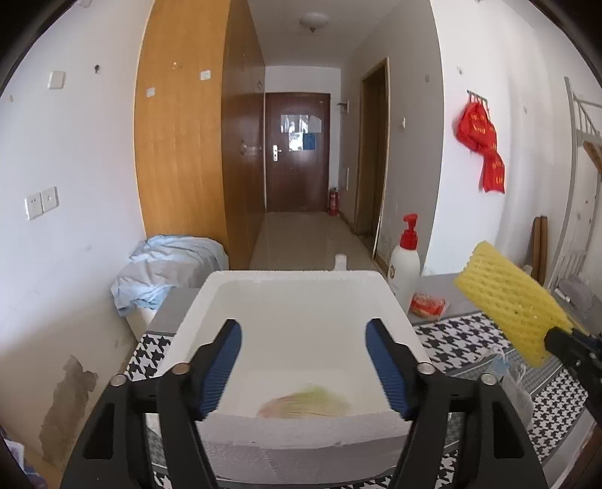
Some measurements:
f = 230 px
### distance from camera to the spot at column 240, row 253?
Roughly 172.0 cm

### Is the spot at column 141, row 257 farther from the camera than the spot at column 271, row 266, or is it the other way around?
The spot at column 271, row 266

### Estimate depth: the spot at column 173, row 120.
Roughly 97.5 cm

